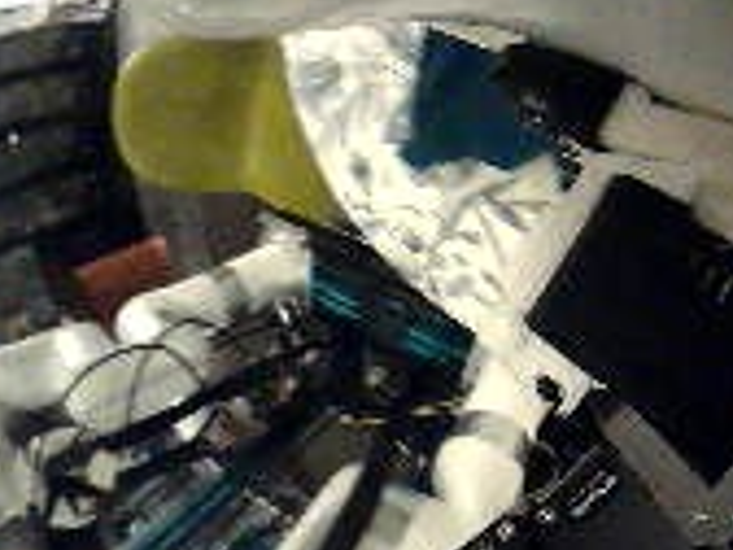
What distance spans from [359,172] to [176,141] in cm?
71.5

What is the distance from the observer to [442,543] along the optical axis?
23.7cm

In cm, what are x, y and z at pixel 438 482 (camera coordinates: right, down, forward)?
(6.6, 22.1, 31.7)

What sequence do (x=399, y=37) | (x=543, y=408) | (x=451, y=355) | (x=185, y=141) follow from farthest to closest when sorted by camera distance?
1. (x=185, y=141)
2. (x=451, y=355)
3. (x=543, y=408)
4. (x=399, y=37)

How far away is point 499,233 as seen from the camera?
1.093ft

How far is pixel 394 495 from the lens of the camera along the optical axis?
280 millimetres

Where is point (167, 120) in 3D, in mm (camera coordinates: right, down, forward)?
(-548, -393, 789)

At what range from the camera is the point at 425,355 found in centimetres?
55.6

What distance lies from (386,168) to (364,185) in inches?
1.61

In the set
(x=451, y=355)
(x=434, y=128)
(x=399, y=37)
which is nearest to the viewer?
(x=434, y=128)

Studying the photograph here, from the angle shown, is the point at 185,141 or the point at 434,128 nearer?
the point at 434,128

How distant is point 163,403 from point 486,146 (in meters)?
0.473

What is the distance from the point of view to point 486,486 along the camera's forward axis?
28.4 cm

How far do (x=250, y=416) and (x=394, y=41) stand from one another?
0.691 m

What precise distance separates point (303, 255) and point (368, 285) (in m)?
0.148

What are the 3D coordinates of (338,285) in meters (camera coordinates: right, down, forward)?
(-0.052, 0.020, 0.613)

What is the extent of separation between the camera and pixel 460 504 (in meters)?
0.276

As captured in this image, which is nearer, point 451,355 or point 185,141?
point 451,355

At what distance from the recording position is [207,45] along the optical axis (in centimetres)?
72.0

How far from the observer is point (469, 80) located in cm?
20.8

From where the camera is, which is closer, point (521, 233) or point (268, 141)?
point (521, 233)

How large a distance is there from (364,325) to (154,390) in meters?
0.354

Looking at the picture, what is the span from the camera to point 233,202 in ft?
6.958
